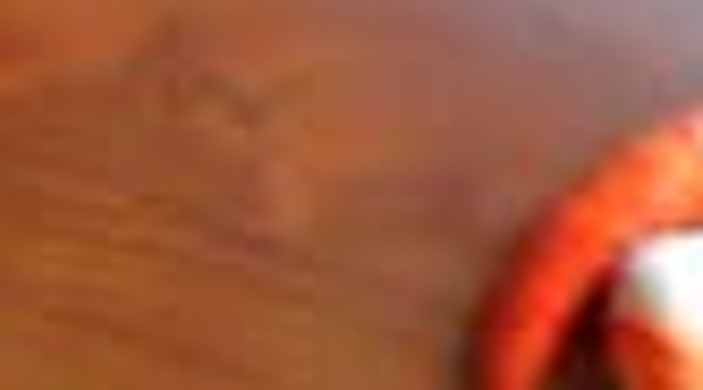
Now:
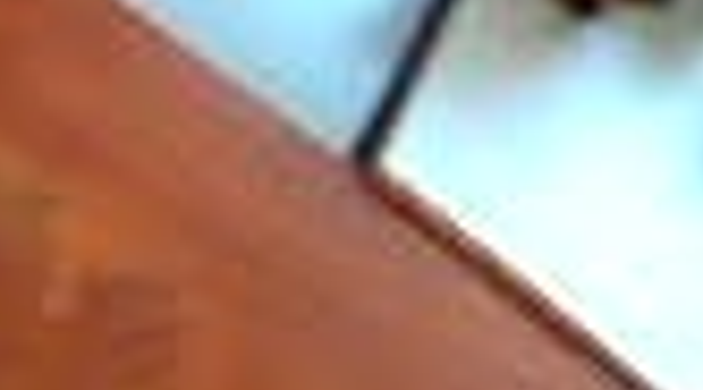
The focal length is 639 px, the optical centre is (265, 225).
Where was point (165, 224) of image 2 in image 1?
out of view
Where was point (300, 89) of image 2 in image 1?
out of view
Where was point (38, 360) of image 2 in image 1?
[137, 163]
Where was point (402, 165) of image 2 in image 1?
out of view
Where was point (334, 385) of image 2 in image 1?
[598, 163]
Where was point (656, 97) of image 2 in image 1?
out of view
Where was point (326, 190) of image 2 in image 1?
out of view
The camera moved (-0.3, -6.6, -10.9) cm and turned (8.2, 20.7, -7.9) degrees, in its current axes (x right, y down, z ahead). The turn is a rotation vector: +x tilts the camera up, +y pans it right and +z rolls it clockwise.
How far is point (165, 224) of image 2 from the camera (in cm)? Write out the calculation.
In image 1: out of view, so can't triangulate
Depth ≈ 32.3 cm
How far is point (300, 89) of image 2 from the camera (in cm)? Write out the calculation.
In image 1: out of view, so can't triangulate
Depth ≈ 37.2 cm
